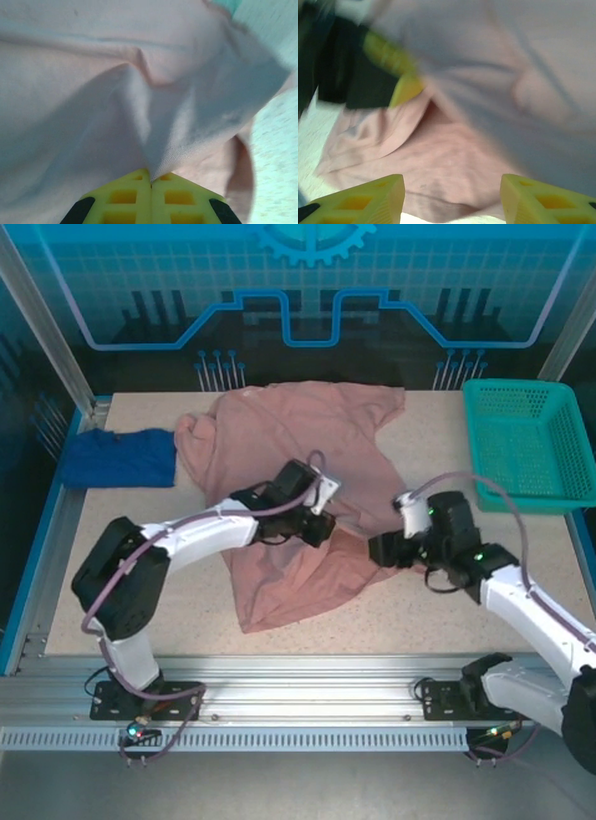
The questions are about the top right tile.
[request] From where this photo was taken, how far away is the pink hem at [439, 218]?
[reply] The depth of the pink hem at [439, 218] is 0.215 m.
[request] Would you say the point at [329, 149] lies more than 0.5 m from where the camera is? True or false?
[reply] False.
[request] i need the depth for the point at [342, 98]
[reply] The camera sees the point at [342, 98] at a depth of 0.151 m.
